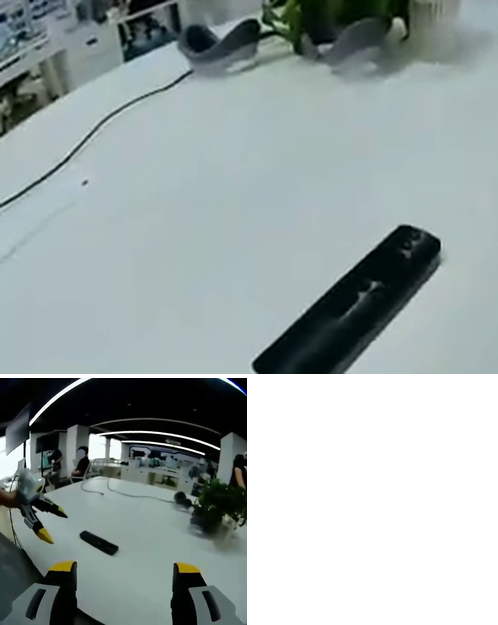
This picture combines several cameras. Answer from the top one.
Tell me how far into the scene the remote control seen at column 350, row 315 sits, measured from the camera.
0.218 m
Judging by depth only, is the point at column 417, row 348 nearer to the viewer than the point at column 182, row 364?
Yes
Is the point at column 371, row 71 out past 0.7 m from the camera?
No
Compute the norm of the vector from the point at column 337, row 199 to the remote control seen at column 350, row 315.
0.129 m
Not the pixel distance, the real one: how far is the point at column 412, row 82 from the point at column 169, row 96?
0.391 m
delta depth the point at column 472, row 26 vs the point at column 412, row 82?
0.235 m
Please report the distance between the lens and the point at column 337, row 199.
0.328 m
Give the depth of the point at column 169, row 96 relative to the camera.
0.651 m
